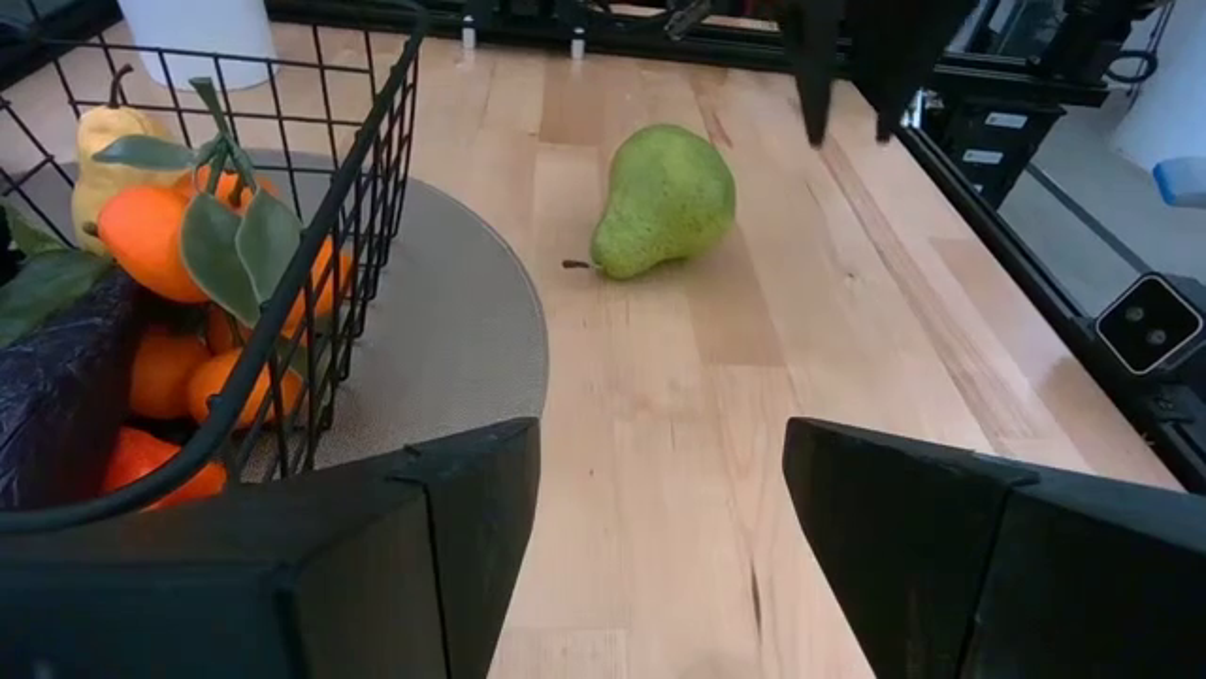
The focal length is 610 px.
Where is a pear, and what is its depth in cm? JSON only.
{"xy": [660, 202], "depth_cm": 34.8}
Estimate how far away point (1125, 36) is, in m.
0.631
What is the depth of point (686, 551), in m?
0.235
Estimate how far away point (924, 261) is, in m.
0.410
